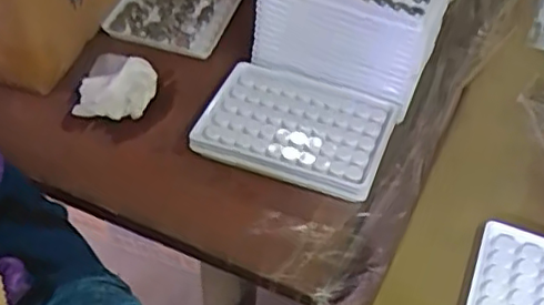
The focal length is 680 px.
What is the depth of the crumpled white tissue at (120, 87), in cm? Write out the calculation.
Endpoints: (78, 89), (157, 89)
Actual size ≈ 5.8 cm
Size in the image = 157 - 78 = 79 px
Depth = focal length · actual size / size in the image = 680 · 5.8 / 79 = 49.9 cm
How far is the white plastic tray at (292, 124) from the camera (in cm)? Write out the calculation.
Endpoints: (209, 101), (383, 155)
Actual size ≈ 13.3 cm
Size in the image = √((383 - 209)² + (155 - 101)²) = 182 px
Depth = focal length · actual size / size in the image = 680 · 13.3 / 182 = 49.7 cm
